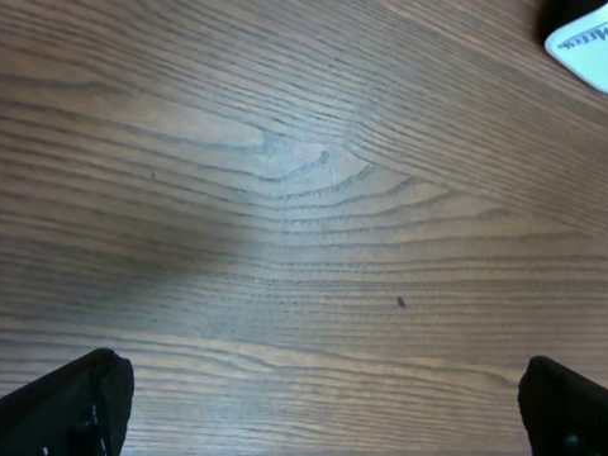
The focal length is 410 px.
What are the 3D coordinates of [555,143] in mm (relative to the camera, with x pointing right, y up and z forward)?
(187, 62, 296)

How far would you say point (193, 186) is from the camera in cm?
22.3

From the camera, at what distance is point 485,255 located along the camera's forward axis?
0.961 feet

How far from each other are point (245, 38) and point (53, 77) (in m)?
0.094

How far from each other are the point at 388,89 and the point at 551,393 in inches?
8.03

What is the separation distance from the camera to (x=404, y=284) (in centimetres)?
27.5

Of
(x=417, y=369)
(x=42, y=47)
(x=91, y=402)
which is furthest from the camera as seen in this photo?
(x=417, y=369)

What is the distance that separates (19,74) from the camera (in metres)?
0.192

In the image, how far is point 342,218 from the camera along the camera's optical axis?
25.3 centimetres

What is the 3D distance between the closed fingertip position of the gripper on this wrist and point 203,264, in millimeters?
150

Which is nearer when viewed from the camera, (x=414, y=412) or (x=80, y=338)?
(x=80, y=338)

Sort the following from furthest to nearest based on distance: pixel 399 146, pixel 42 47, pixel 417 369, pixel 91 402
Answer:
1. pixel 417 369
2. pixel 399 146
3. pixel 42 47
4. pixel 91 402

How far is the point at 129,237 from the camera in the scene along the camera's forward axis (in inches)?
8.58

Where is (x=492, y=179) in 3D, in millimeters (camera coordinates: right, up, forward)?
(132, 34, 283)

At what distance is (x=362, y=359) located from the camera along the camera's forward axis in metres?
0.276

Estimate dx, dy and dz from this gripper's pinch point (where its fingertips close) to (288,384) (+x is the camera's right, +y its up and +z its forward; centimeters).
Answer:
(-1.3, -6.5, 16.6)

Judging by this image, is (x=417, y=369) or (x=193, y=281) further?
(x=417, y=369)

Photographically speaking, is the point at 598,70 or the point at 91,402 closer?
the point at 91,402

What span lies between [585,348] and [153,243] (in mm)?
362

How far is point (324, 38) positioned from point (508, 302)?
23.2 centimetres

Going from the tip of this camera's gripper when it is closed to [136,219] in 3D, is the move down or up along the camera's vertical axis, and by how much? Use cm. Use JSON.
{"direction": "up", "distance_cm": 3.8}

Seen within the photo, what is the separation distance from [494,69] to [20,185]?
284mm

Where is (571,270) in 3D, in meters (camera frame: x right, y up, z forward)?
(0.219, -0.035, 0.324)

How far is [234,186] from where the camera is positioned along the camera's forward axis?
0.754ft

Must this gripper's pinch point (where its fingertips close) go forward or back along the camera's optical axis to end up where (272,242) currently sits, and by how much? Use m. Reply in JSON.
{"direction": "forward", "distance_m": 0.147}

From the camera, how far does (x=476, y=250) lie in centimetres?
29.0

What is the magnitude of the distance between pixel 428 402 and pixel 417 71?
9.15 inches
